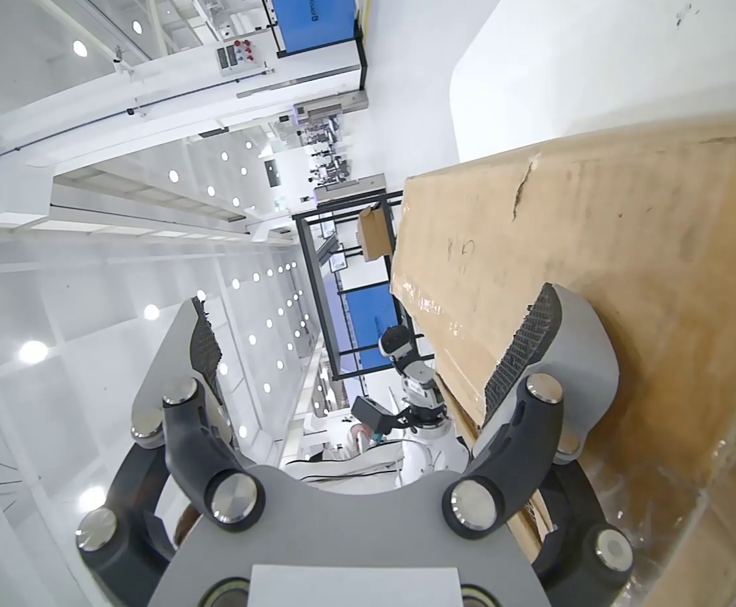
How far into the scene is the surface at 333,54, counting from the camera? Approx. 397.4cm.
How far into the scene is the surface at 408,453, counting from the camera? Approx. 55.5cm.
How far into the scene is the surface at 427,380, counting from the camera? Approx. 49.3cm.
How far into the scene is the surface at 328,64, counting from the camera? Approx. 398.7cm.
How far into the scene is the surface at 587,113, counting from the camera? Approx. 25.1cm.
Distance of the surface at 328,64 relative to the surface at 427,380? Approx. 487.9cm.
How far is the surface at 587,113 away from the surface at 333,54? Approx. 494.8cm.
